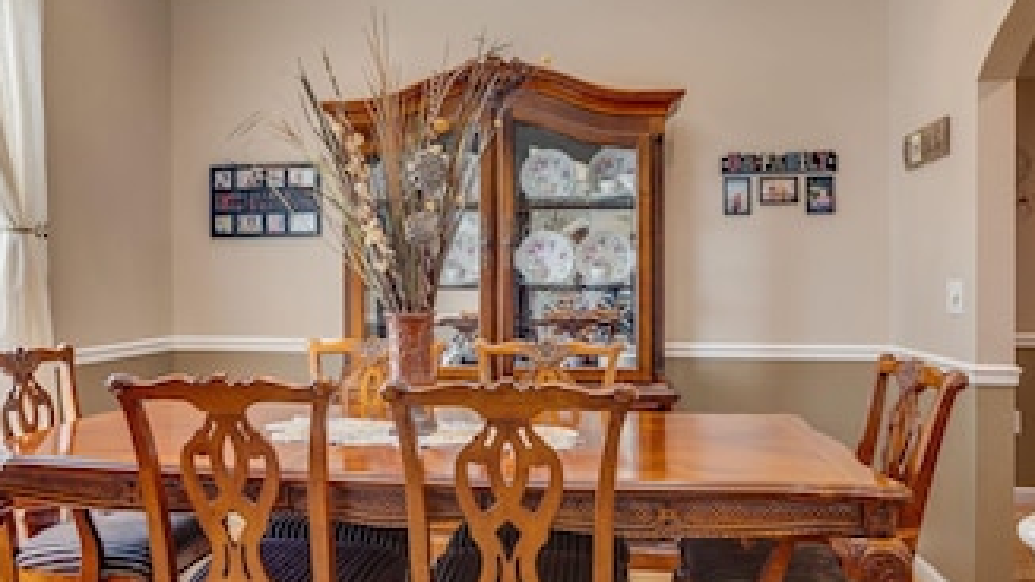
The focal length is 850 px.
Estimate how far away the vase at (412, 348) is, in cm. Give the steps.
Endpoints: (411, 312), (415, 386)
Actual size ≈ 19.5 cm
Size in pixels = √((415 - 411)² + (386 - 312)²) = 74 px
Depth = focal length × actual size / size in pixels = 850 × 19.5 / 74 = 224.0 cm
